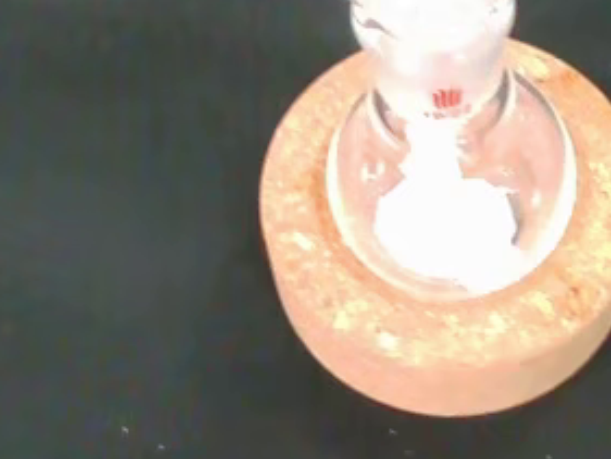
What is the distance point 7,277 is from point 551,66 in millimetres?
130

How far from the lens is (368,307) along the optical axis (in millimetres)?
259

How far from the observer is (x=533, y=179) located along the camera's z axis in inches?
10.18

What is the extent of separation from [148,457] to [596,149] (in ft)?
0.371

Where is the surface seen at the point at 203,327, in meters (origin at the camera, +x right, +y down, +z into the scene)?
(-0.022, 0.021, 0.294)

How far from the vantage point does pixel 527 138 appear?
25.4cm

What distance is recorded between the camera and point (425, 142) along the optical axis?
0.788ft

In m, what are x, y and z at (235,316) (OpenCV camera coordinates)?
(-0.015, 0.019, 0.294)

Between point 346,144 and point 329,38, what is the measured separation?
7.2 centimetres

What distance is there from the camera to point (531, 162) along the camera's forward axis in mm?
257

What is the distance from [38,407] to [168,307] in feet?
0.113

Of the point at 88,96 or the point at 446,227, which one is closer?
the point at 446,227

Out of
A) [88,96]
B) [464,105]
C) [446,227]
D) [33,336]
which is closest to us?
[464,105]

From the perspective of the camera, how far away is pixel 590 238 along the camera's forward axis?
0.862ft

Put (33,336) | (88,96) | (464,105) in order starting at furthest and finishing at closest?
(88,96), (33,336), (464,105)

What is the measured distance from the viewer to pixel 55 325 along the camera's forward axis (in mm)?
297

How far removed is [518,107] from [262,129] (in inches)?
3.22

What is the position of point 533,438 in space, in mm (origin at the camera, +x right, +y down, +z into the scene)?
(47, 43, 276)

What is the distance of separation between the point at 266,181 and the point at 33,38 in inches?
3.62

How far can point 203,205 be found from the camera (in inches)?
12.10

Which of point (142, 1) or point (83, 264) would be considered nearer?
point (83, 264)

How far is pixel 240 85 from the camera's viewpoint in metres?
0.322
